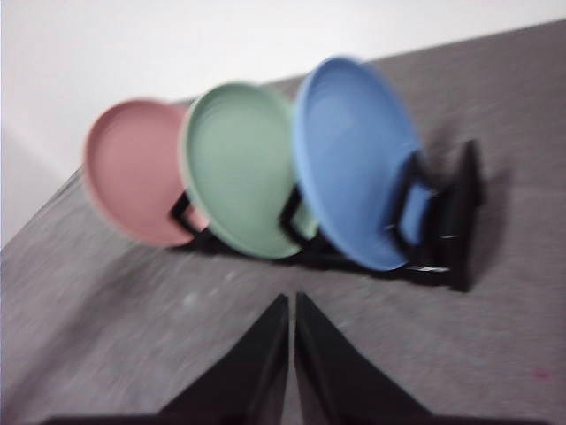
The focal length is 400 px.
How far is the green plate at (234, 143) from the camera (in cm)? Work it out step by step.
Actual size ≈ 18.1 cm
Edges: (232, 84), (242, 252)
Apparent size = √((242 − 232)² + (252 − 84)²) = 168 px
Distance from the camera = focal length × actual size ÷ apparent size = 400 × 18.1 ÷ 168 = 43.1 cm
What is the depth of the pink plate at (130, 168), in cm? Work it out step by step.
Actual size ≈ 18.1 cm
Edges: (131, 101), (140, 240)
Apparent size = √((140 − 131)² + (240 − 101)²) = 139 px
Distance from the camera = focal length × actual size ÷ apparent size = 400 × 18.1 ÷ 139 = 52.1 cm
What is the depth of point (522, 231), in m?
0.38
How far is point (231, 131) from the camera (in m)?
0.44
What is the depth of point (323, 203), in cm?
32.7
